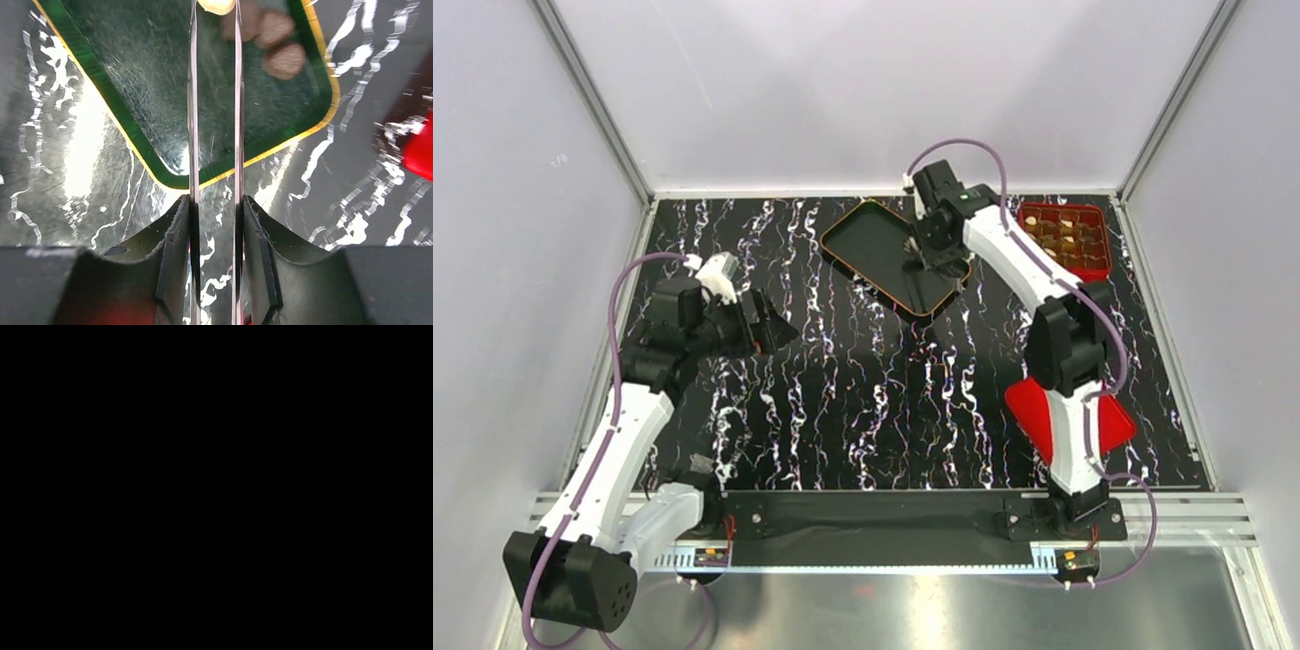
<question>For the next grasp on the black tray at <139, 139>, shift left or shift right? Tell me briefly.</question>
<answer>Left.</answer>
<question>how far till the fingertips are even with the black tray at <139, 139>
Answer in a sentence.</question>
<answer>It's 9.3 centimetres.</answer>
